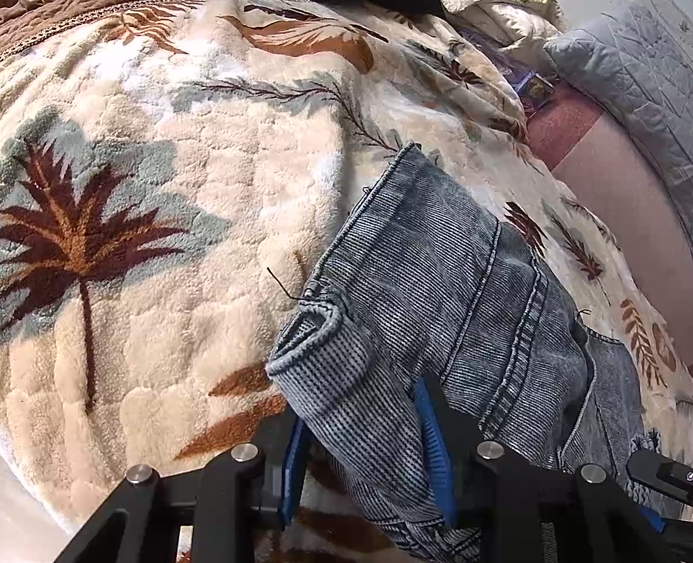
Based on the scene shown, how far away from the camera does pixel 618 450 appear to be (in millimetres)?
188

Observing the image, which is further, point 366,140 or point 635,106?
point 635,106

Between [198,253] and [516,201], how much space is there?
1.045ft

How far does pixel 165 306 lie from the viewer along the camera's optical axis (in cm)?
11.4

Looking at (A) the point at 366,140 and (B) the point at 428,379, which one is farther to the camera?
(A) the point at 366,140

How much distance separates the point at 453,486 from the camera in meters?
0.065

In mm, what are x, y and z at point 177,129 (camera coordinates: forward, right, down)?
(156, -89, -80)

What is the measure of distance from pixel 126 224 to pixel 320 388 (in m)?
0.104

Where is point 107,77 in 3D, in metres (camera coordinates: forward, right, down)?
(0.147, -0.143, -0.122)

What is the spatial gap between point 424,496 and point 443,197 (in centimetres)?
13.6

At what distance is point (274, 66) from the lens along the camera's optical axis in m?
0.238

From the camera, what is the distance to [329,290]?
12.2cm

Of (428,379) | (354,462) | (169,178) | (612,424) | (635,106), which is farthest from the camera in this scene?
(635,106)

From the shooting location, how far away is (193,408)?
101 millimetres

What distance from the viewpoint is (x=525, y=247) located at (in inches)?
7.25

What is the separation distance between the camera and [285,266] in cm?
14.2

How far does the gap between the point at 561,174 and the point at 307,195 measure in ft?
1.918
